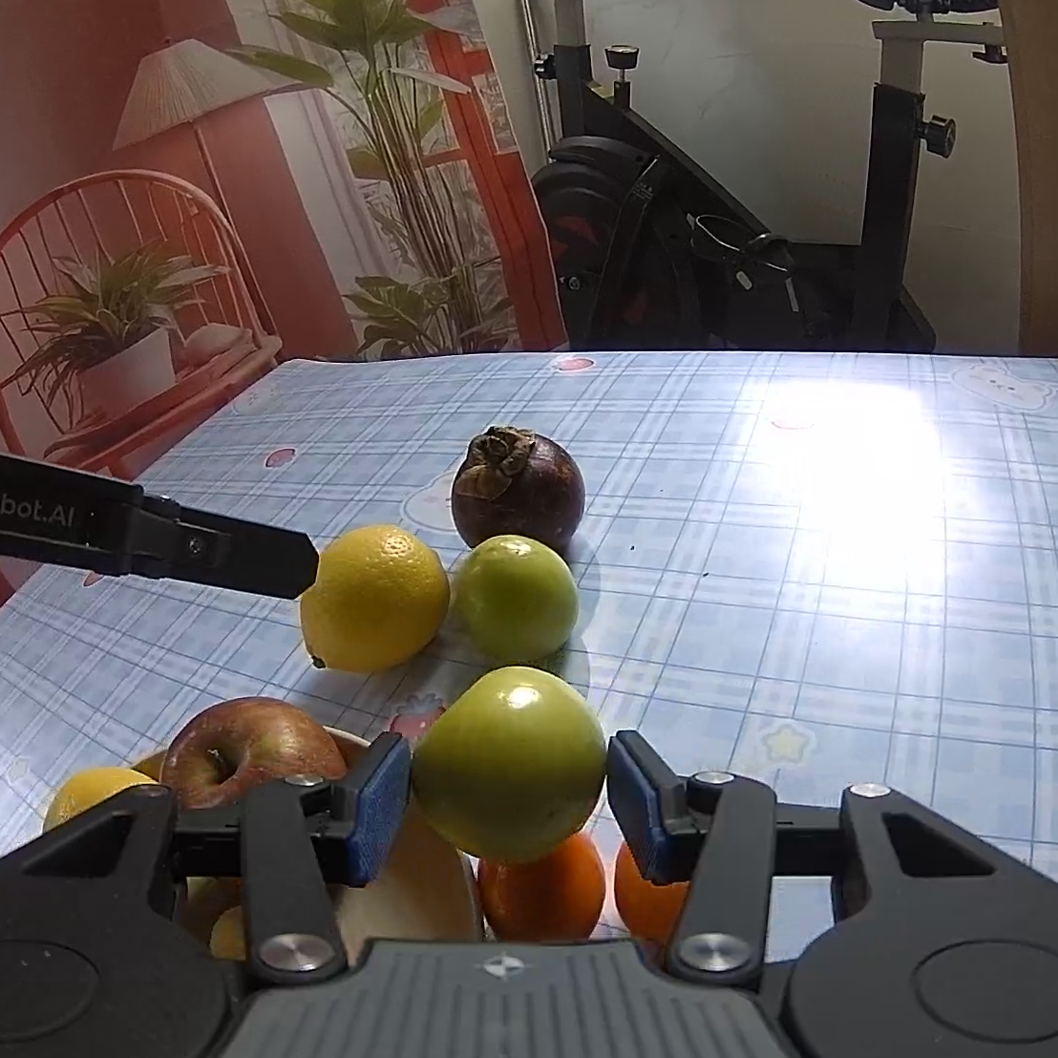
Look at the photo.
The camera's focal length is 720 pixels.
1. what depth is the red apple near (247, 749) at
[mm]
Roughly 197 millimetres.
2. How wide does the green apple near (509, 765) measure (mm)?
Roughly 40 millimetres.
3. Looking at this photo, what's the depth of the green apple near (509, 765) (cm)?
Roughly 13.0 centimetres.
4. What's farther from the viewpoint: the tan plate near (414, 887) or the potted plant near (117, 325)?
The potted plant.
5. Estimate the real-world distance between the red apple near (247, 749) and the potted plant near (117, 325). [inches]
Roughly 34.1 inches.
